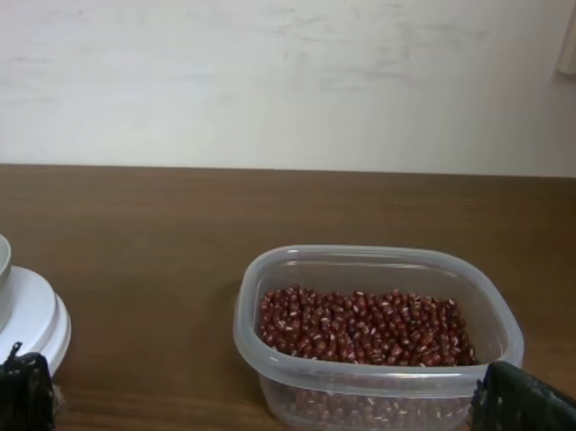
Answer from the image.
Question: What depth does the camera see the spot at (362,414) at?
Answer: Estimated at 24.8 cm.

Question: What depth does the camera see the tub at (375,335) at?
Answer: Estimated at 28.9 cm.

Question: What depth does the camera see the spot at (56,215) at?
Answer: Estimated at 49.7 cm.

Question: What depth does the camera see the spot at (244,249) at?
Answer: Estimated at 44.8 cm.

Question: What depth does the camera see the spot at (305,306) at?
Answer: Estimated at 30.3 cm.

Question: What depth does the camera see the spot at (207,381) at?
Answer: Estimated at 30.2 cm.

